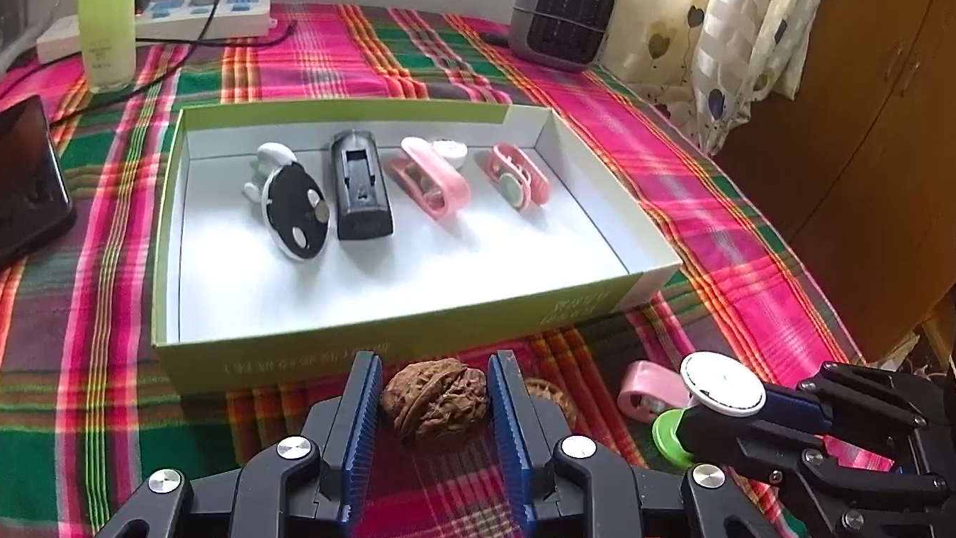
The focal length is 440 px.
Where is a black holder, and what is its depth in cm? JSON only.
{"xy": [361, 186], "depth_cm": 20.8}
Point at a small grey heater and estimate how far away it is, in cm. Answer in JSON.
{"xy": [562, 9], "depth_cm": 41.6}
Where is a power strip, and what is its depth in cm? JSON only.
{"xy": [200, 16], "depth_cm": 32.3}
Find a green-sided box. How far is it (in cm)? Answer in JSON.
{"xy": [264, 363], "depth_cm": 13.7}
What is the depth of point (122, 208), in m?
0.189
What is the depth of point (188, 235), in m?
0.185
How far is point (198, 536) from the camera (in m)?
0.062
